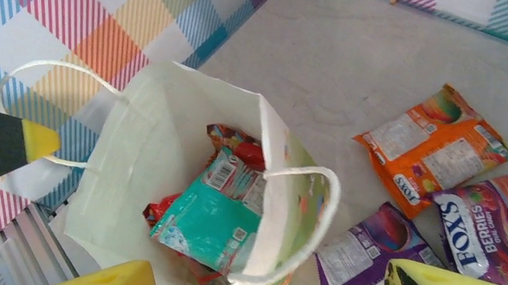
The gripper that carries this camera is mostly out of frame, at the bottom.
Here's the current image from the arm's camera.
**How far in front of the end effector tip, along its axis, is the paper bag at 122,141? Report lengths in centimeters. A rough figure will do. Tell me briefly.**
23 centimeters.

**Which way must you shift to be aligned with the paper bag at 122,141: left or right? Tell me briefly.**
Should be left.

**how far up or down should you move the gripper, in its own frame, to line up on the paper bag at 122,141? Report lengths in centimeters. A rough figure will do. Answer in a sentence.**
Shift 6 centimeters down.

